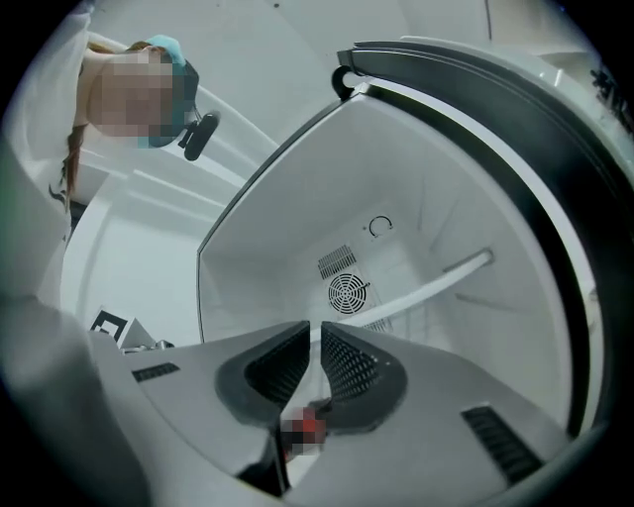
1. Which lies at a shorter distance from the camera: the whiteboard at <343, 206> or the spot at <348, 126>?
Can't see any whiteboard
2. Estimate how far from the lens the spot at <451, 184> is. In inches, please. Leave out the unit.
3.3
3. What distance separates the spot at <453, 220> from the spot at <232, 174>? In inches, please. Leave out the unit.
47.1
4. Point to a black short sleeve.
No black short sleeve visible
